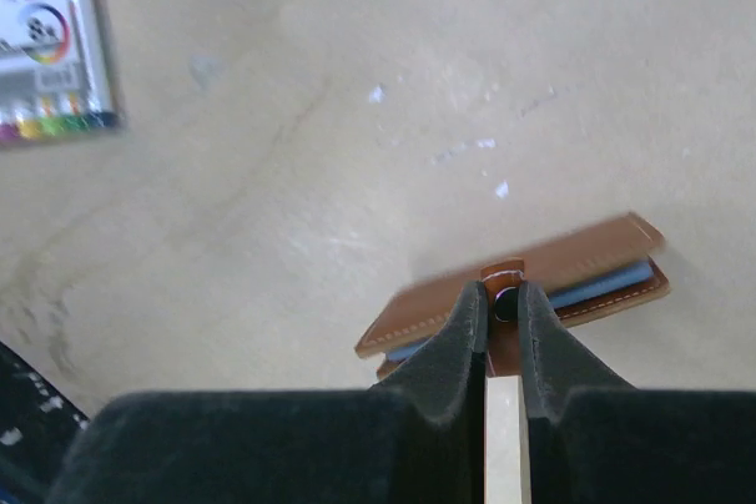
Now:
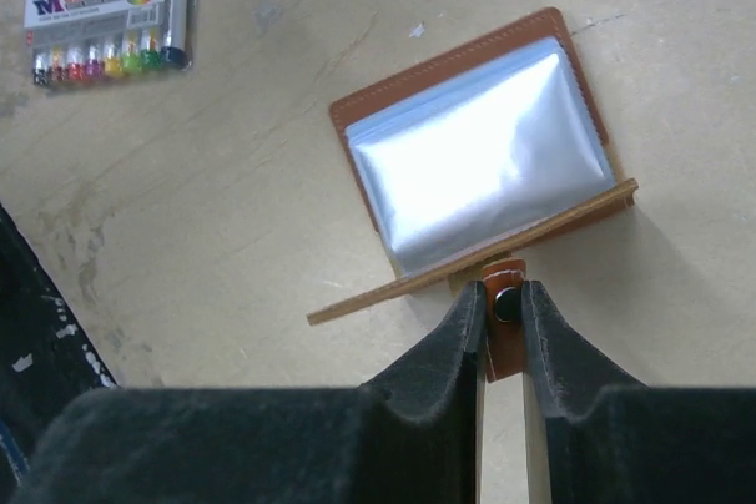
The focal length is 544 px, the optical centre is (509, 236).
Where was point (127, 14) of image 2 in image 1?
[35, 74]
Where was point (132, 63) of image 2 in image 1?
[54, 127]
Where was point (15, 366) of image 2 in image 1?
[3, 440]
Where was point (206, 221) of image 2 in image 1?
[181, 291]
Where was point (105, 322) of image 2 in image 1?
[91, 391]
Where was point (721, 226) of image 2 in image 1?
[675, 286]
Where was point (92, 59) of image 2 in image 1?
[1, 122]
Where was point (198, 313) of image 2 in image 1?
[193, 379]
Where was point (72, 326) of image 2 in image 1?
[56, 398]
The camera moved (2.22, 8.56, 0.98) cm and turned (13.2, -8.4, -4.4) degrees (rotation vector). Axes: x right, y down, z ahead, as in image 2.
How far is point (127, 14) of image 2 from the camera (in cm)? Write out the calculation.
Match in image 1: (35, 74)
Lens distortion: small
Corrected for the turn = (35, 74) rotated by (-13.2, 8.4, 4.4) degrees = (183, 186)
Parallax in y = 186 − 14 = 172 px
Pixels from centre = 186 − 236 = -50 px
Depth = (focal length × move down − pixels from centre × move ahead) / parallax = (544 × 8.56 − (-50) × 0.98) / 172 = (4656.64 − (-49)) / 172 = 4705.64 / 172 = 27.4 cm
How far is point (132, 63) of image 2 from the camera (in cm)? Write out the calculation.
Match in image 1: (54, 127)
Lens distortion: small
Corrected for the turn = (54, 127) rotated by (-13.2, 8.4, 4.4) degrees = (188, 231)
Parallax in y = 231 − 63 = 168 px
Pixels from centre = 231 − 236 = -5 px
Depth = (focal length × move down − pixels from centre × move ahead) / parallax = (544 × 8.56 − (-5) × 0.98) / 168 = (4656.64 − (-4.9)) / 168 = 4661.54 / 168 = 27.7 cm
